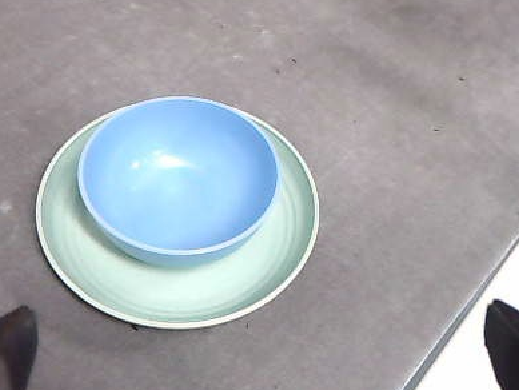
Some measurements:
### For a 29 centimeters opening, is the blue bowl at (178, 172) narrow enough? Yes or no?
yes

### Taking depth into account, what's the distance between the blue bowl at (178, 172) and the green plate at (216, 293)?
10.5 centimeters

